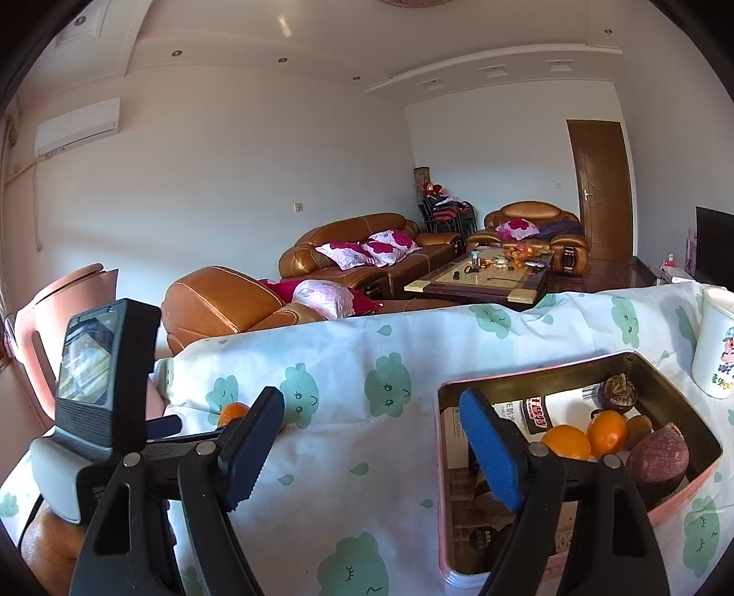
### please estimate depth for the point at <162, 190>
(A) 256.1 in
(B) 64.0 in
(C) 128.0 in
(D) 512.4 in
(B) 64.0 in

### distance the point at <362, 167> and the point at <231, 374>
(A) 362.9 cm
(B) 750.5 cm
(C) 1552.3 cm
(A) 362.9 cm

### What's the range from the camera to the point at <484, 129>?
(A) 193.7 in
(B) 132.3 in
(B) 132.3 in

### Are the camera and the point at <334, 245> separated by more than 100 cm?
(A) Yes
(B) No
(A) Yes

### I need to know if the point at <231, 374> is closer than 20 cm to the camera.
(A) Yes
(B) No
(B) No

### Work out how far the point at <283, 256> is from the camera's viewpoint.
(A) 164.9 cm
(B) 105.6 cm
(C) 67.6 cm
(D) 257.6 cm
(D) 257.6 cm

